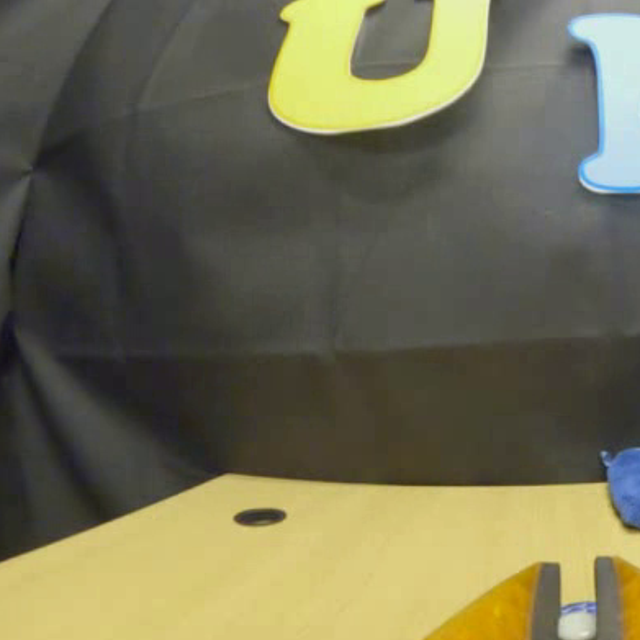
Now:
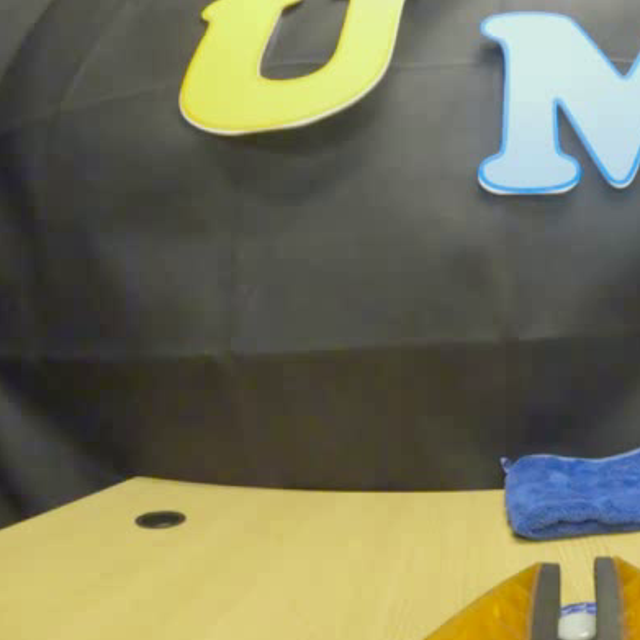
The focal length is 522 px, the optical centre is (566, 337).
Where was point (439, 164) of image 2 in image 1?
[538, 163]
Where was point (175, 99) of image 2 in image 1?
[264, 99]
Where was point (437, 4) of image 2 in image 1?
[520, 5]
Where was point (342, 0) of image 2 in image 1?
[427, 1]
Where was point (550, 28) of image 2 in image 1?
[636, 30]
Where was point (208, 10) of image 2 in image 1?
[287, 11]
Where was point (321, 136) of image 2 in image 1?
[417, 136]
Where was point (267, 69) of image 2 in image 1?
[358, 69]
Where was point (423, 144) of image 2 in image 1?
[520, 144]
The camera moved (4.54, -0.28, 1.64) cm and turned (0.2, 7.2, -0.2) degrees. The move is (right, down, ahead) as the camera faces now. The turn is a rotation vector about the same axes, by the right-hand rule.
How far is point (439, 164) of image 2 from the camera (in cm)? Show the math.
In image 1: (538, 163)
Lens distortion: too large to triangulate
Depth ≈ 59.9 cm
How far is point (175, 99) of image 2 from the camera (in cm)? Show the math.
In image 1: (264, 99)
Lens distortion: too large to triangulate
Depth ≈ 48.3 cm
